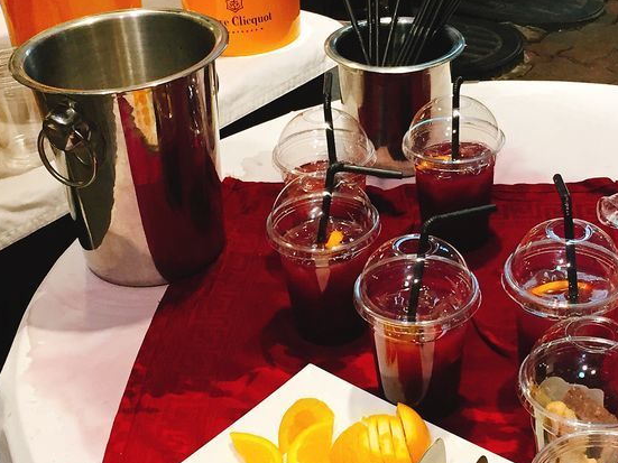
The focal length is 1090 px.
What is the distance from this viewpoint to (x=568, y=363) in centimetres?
104

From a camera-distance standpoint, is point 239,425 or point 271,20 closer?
point 239,425

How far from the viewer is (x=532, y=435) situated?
108 cm

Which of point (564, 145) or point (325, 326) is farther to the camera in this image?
point (564, 145)

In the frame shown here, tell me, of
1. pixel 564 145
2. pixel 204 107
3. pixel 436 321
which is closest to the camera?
pixel 436 321

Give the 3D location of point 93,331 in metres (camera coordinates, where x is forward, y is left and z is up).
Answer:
(1.30, 0.25, -0.12)

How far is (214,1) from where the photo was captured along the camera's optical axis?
5.73 feet

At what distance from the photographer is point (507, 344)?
119cm

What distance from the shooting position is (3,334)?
2001mm

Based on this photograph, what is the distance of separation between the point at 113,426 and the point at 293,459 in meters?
0.21

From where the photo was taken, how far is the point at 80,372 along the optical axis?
1240 mm

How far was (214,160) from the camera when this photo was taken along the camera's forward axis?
1357 millimetres

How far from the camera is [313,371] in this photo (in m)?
1.15

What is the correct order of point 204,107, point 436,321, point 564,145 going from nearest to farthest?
point 436,321 → point 204,107 → point 564,145

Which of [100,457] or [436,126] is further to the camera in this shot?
[436,126]

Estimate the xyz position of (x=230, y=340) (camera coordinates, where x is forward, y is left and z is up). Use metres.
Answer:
(1.26, 0.09, -0.12)

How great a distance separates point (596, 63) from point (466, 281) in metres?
2.99

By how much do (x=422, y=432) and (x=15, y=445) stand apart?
0.44m

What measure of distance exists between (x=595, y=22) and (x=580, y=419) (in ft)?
11.6

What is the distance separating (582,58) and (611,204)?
2.76m

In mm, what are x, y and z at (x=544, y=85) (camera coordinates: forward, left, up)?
(1728, -380, 235)

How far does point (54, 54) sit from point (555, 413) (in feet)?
2.62

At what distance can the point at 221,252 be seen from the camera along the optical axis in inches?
55.4
